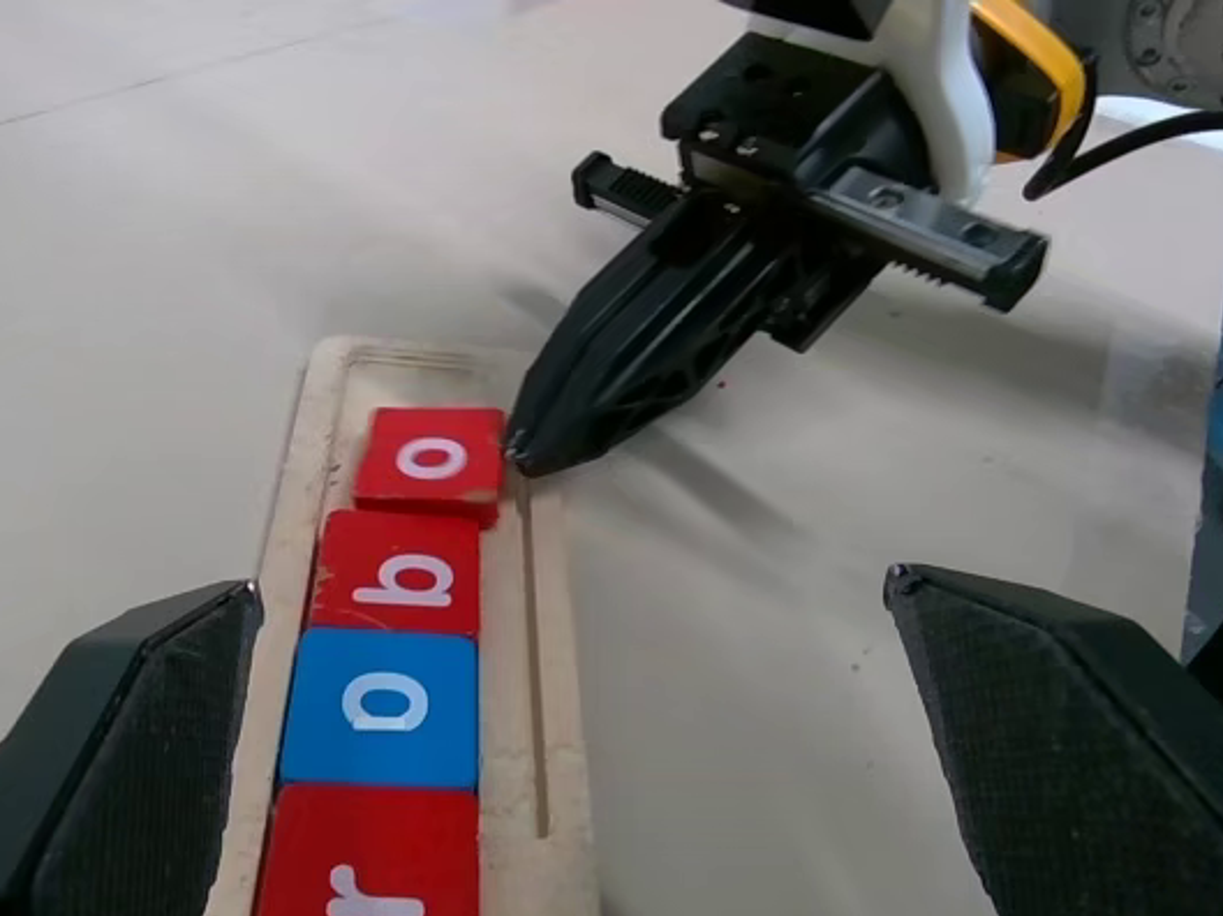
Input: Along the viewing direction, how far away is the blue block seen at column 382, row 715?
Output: 15.2cm or so.
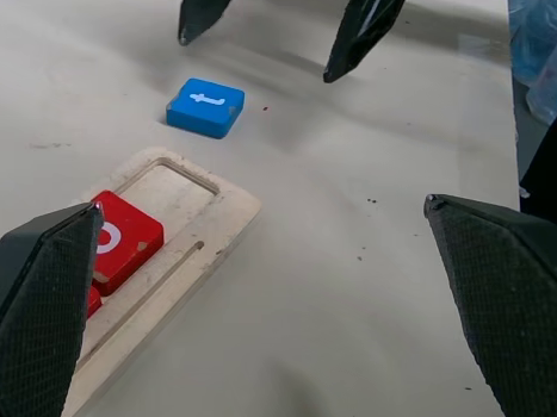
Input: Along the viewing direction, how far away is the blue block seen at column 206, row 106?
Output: 22.9cm or so.
